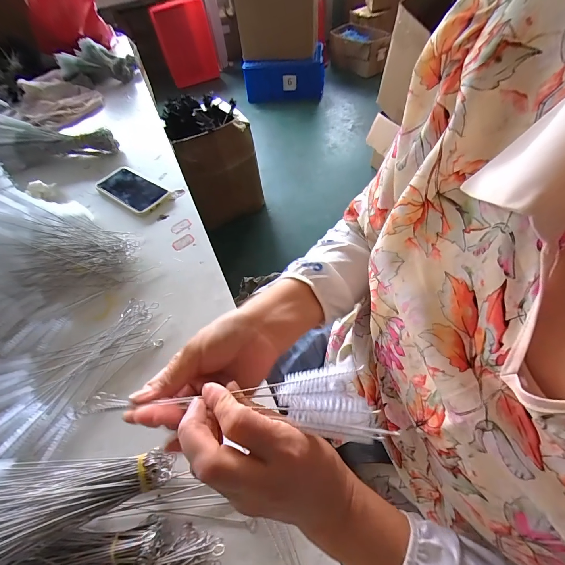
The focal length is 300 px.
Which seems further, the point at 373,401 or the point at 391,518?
the point at 373,401

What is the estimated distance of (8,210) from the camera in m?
0.435

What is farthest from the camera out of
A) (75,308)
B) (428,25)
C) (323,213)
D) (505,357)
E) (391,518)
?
(323,213)

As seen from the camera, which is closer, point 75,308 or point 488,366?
point 488,366

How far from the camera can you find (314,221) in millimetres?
1763

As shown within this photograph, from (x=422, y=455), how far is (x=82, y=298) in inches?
18.74

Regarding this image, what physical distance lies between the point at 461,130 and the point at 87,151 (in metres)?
0.776

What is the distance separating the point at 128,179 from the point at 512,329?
26.27 inches

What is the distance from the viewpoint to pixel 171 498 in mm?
289

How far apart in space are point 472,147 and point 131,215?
0.547 meters

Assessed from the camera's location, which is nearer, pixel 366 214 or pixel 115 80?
pixel 366 214

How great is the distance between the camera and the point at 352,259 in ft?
1.039

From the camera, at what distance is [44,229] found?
0.455 meters

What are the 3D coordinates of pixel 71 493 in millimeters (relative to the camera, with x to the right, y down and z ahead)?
(-185, 185, 259)

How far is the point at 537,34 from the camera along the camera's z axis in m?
0.153

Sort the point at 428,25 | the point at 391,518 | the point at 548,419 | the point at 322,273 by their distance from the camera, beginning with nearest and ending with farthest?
the point at 548,419 → the point at 391,518 → the point at 322,273 → the point at 428,25

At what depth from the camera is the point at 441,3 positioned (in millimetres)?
1081

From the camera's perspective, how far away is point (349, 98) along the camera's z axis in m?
2.203

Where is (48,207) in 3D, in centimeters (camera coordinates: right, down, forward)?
(-38.9, -12.5, 49.3)

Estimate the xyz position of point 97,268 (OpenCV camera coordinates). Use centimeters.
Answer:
(-29.1, -2.1, 46.3)

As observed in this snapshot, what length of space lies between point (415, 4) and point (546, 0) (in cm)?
123.9

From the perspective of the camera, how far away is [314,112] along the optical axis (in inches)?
88.52

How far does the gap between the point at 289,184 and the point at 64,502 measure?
1.756m
